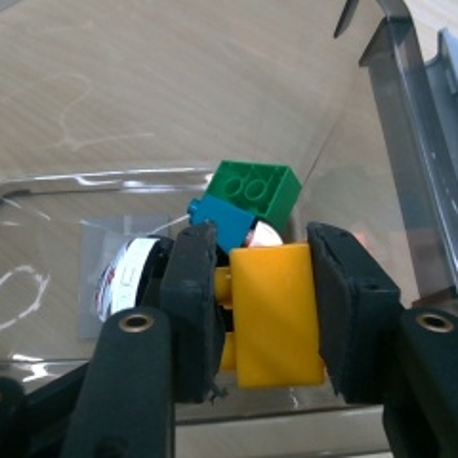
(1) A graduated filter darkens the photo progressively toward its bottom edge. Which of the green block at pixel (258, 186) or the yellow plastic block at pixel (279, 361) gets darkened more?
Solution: The yellow plastic block.
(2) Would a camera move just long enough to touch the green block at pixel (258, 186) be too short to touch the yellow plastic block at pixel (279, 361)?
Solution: No.
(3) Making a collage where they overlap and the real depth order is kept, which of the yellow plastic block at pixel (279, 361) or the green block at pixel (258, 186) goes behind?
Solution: The green block.
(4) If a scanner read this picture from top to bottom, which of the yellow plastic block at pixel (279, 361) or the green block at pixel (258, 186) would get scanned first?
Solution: The green block.
